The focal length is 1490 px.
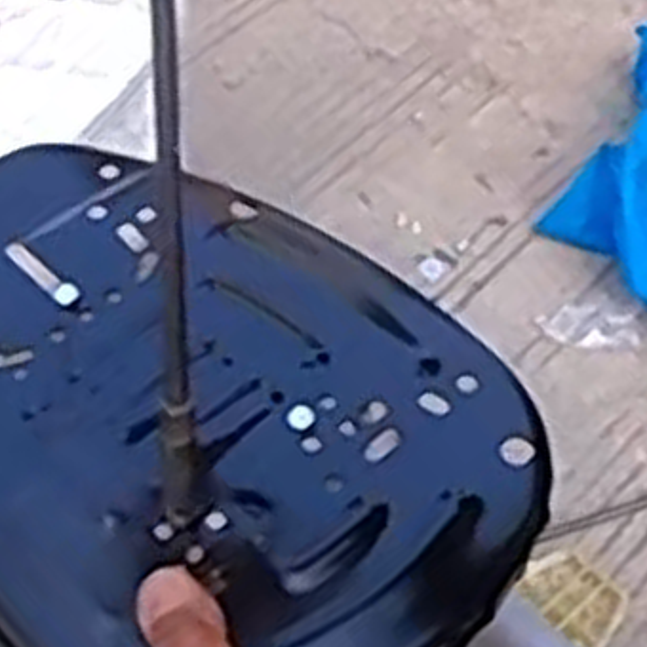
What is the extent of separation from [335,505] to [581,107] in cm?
119.0

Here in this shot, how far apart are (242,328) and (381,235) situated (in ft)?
3.12

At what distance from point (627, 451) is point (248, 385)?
875 millimetres

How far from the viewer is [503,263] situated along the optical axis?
60.51 inches

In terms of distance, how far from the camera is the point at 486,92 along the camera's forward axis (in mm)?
1681

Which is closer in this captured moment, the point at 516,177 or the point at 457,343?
the point at 457,343

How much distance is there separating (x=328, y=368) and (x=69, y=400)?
10.5cm

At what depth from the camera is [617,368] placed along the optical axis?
1.46 meters

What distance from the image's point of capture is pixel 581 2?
179.9 cm

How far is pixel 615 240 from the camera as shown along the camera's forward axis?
1517mm

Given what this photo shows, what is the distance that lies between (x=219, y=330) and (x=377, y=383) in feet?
0.22

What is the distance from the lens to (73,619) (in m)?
0.54

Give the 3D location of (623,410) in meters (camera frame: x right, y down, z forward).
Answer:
(0.280, 0.081, 1.434)

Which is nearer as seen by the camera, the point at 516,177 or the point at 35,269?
the point at 35,269

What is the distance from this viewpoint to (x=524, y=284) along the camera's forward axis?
1.52m

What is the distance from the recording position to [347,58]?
5.482 ft

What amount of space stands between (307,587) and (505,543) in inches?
2.97

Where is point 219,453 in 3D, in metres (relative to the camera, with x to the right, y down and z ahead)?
(-0.041, 0.051, 0.583)

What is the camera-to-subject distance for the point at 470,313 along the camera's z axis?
4.899ft

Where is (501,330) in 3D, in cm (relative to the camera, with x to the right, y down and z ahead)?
(17.5, 0.6, 149.5)
